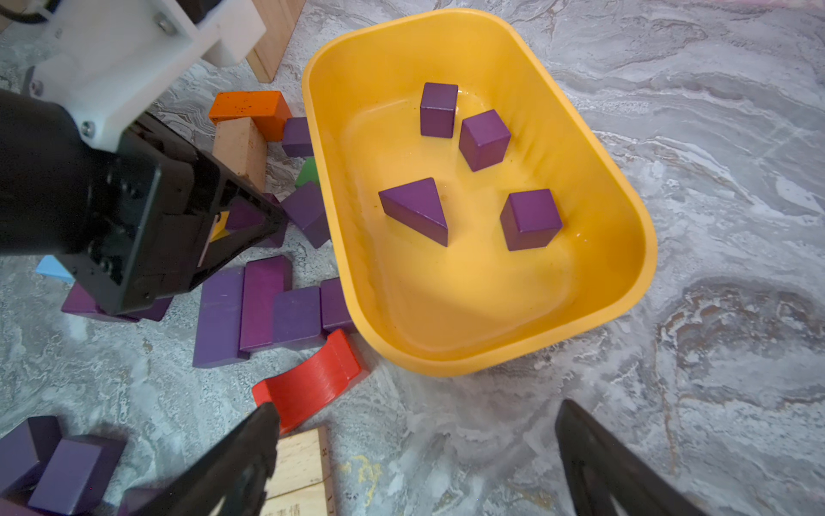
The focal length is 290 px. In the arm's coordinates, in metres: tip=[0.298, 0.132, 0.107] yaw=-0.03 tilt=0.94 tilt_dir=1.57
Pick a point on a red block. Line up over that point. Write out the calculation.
Red block: pixel (305, 389)
Spot straight below the gripper: (420, 416)
Error right in the picture ≈ -0.069 m
Error up in the picture ≈ 0.012 m
Picture right, in the arm's axes = (cos(yaw), sin(yaw)) = (cos(-0.03), sin(-0.03)) = (1.000, -0.030)
Picture up, in the arm's axes = (-sin(yaw), cos(yaw)) = (0.030, 1.000)
Move = error right * picture right + error up * picture up = -0.069 * (1.000, -0.030) + 0.012 * (0.030, 1.000) = (-0.069, 0.014) m
New position = tip + move = (0.298, 0.132) + (-0.069, 0.014) = (0.229, 0.146) m
Length of the move = sqrt((-0.069)^2 + 0.014^2) = 0.070 m
Lined up before the move (within 0.02 m)? 0.070 >= 0.02, so no
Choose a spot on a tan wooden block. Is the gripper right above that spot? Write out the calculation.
Tan wooden block: pixel (302, 466)
Spot straight below the gripper: (420, 416)
Error right in the picture ≈ -0.065 m
Error up in the picture ≈ -0.024 m
Picture right, in the arm's axes = (cos(yaw), sin(yaw)) = (cos(-0.03), sin(-0.03)) = (1.000, -0.030)
Picture up, in the arm's axes = (-sin(yaw), cos(yaw)) = (0.030, 1.000)
Move = error right * picture right + error up * picture up = -0.065 * (1.000, -0.030) + (-0.024) * (0.030, 1.000) = (-0.066, -0.022) m
New position = tip + move = (0.298, 0.132) + (-0.066, -0.022) = (0.232, 0.110) m
Length of the move = sqrt((-0.066)^2 + (-0.022)^2) = 0.070 m
Lined up (within 0.02 m)? 0.070 >= 0.02, so no
